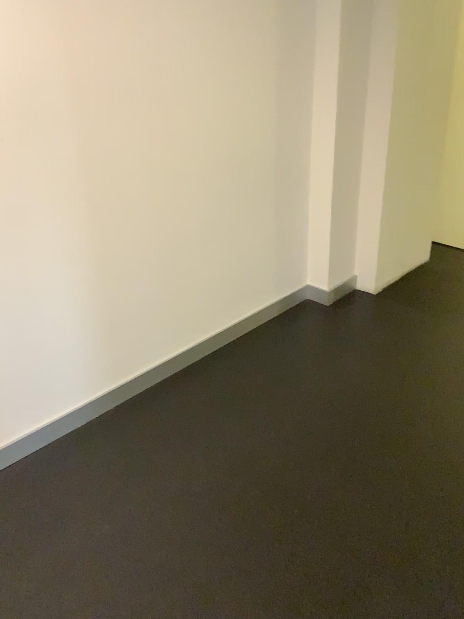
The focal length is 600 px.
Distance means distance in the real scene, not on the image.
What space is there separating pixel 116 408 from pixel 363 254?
1477 mm

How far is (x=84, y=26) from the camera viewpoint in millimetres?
1798

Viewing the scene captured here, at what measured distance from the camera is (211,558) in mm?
1717

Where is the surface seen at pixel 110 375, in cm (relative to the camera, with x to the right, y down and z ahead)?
(-47, 25, 231)

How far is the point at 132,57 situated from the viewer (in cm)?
194

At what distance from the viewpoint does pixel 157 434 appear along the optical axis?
2206 millimetres

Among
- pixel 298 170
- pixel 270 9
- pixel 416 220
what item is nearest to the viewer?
pixel 270 9

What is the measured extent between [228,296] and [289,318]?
417 mm

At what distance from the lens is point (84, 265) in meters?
2.07

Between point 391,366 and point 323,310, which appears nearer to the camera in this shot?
point 391,366

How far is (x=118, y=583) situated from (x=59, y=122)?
4.44 ft

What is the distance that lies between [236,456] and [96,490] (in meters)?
0.48

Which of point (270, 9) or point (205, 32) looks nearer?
point (205, 32)

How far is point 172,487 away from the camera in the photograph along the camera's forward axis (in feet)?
6.45

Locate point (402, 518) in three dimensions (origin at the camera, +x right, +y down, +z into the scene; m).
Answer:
(0.52, 0.63, 1.83)

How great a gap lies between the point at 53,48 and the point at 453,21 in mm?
1997

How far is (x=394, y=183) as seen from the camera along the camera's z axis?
2957mm

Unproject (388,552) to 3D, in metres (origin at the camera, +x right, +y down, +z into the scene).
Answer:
(0.45, 0.69, 1.72)

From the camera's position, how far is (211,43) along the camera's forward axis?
2157 millimetres

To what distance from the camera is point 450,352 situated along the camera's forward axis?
8.65 feet

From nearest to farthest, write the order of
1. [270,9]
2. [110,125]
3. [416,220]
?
[110,125] → [270,9] → [416,220]

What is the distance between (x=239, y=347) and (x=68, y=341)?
0.87 metres

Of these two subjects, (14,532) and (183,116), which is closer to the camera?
(14,532)
